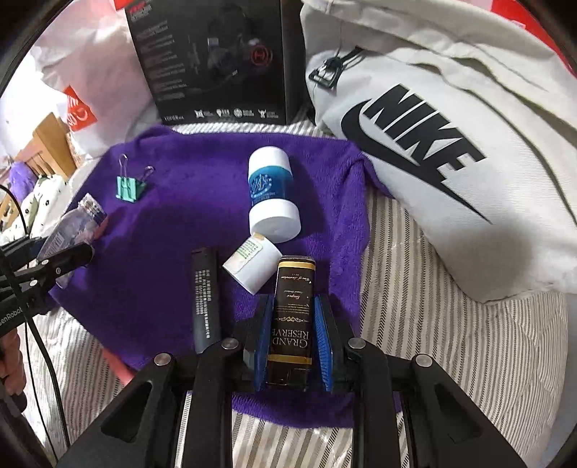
Q: By what amount is the surface at <213, 81> deeper than the surface at <316, 250>? Report lengths in cm.
A: 4.2 centimeters.
Q: How far off is the surface at <318, 103> from whoever took this picture? Report lengths in cm.
A: 20.0 centimeters.
Q: Please give distance of the surface at <280, 67> from the surface at <327, 80>. Report lengths in cm.
A: 5.9 centimeters.
